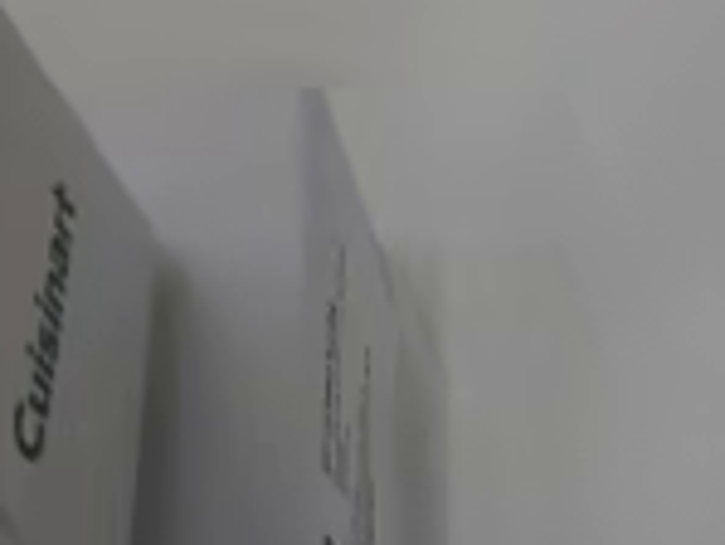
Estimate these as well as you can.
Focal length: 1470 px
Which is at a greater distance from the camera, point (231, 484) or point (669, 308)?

point (669, 308)

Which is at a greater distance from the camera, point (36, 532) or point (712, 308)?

point (712, 308)

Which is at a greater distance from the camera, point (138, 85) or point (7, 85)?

point (138, 85)

